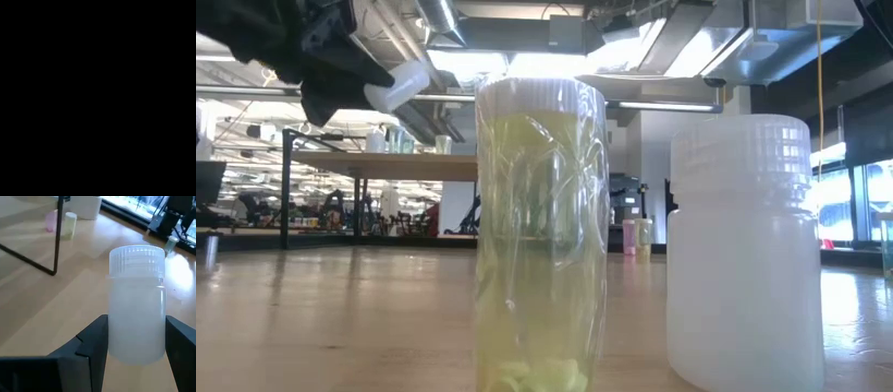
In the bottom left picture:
Q: What's the camera's distance to the ribbed cap at x=136, y=261? Reply in plain English.
A: From the viewpoint of this photo, the ribbed cap at x=136, y=261 is 8.7 cm away.
Q: What's the straight distance from the surface at x=110, y=227 over to the ribbed cap at x=136, y=261? Reply in plain English.
A: The estimated distance from the ribbed cap at x=136, y=261 to the surface at x=110, y=227 is 55.1 cm.
Q: Distance of the surface at x=186, y=369 relative to the surface at x=12, y=302? Reply in plain English.
A: A straight line from the surface at x=12, y=302 to the surface at x=186, y=369 would be 29.4 cm long.
Q: How far is the surface at x=186, y=369 from me, looking through this camera? Reply in plain English.
A: The picture puts the surface at x=186, y=369 at a depth of 7.2 cm.
Q: By how much does the camera's distance to the surface at x=36, y=244 exceed its distance to the surface at x=12, y=302? Reply in plain English.
A: Relative to the camera, the surface at x=36, y=244 is deeper than the surface at x=12, y=302 by 12.6 cm.
Q: How far away does the surface at x=1, y=258 sit from the point where this was shot? Reply in plain English.
A: From the viewpoint of this photo, the surface at x=1, y=258 is 37.4 cm away.
Q: Between the surface at x=110, y=227 and the surface at x=17, y=250, which is nearer the lens? Reply in plain English.
A: Between the surface at x=17, y=250 and the surface at x=110, y=227, the lens is nearest to the surface at x=17, y=250.
Q: Quick one: depth of the surface at x=130, y=216? Reply in plain English.
A: Along the camera's viewing axis, the surface at x=130, y=216 is 66.3 cm out.
